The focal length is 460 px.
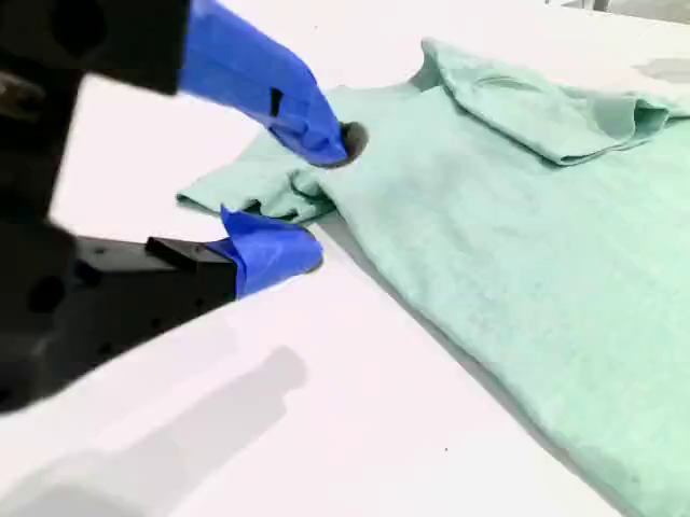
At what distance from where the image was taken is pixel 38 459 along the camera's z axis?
12.8cm

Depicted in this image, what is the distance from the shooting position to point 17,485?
0.400 feet
